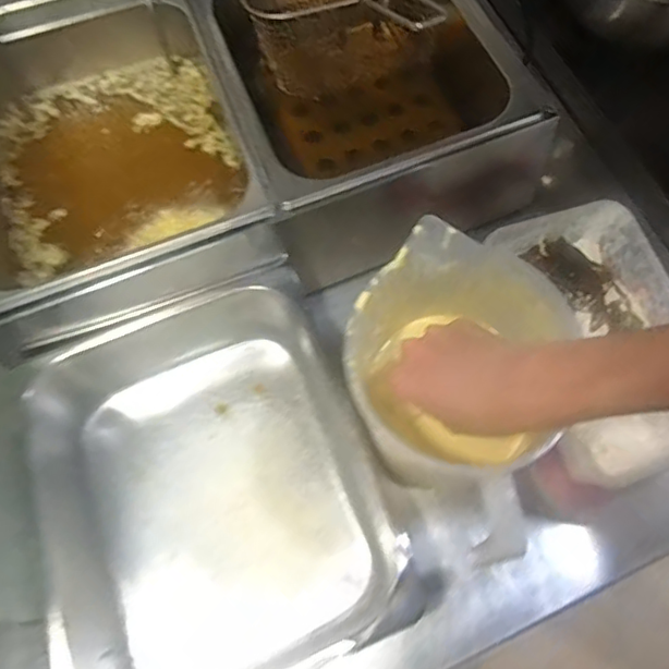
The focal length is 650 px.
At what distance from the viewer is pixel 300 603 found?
60.5 cm

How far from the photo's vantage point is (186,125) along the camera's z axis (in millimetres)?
691

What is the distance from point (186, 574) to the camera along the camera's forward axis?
2.022 ft

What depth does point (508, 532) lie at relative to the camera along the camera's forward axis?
601 mm

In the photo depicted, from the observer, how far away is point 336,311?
699 mm

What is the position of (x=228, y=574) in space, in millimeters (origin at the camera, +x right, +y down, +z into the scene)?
(-91, 207, 615)

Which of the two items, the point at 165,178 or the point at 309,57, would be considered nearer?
the point at 309,57

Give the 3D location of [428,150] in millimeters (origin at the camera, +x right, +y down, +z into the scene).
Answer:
(86, -170, 567)

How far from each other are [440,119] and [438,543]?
0.436m

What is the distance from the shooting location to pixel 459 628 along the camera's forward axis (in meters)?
0.588

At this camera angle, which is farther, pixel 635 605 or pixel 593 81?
pixel 635 605

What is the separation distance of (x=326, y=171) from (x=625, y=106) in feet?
1.184

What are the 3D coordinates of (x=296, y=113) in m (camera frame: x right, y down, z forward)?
(-0.042, -0.254, 0.714)

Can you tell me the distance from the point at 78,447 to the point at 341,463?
24.7 centimetres

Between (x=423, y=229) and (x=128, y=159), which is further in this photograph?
(x=128, y=159)

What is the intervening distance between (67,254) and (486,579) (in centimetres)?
49.6

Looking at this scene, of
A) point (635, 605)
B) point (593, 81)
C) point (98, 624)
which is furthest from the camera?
point (635, 605)

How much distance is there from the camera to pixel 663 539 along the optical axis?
0.601 metres

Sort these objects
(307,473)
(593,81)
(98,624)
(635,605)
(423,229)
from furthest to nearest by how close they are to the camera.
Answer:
(635,605)
(593,81)
(307,473)
(98,624)
(423,229)

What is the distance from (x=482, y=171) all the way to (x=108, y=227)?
406mm

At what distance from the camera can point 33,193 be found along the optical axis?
67.2 cm

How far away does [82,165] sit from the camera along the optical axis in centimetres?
68.3

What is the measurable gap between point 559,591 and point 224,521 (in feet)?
1.001
